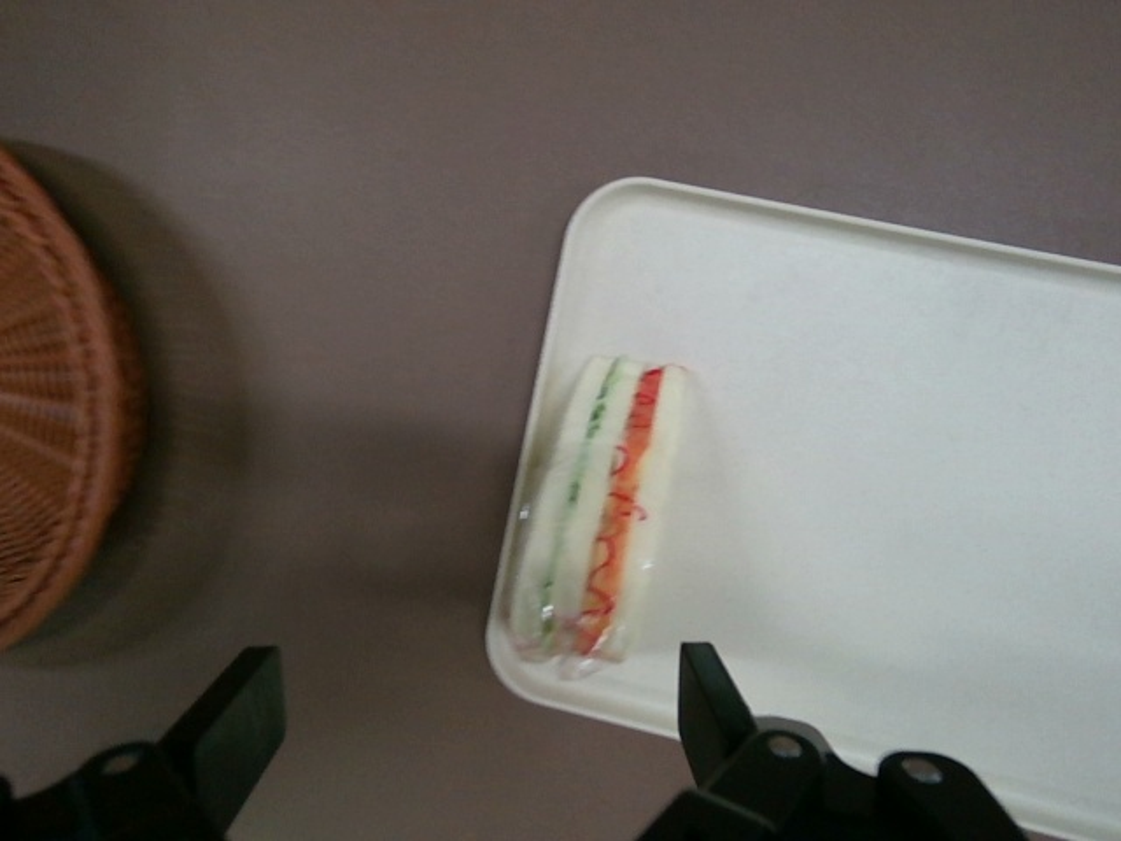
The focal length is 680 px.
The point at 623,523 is 67 millimeters above the tabletop.
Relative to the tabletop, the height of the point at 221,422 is 0 millimeters.
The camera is 338 millimeters above the tabletop.
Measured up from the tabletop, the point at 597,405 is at 20 millimeters.
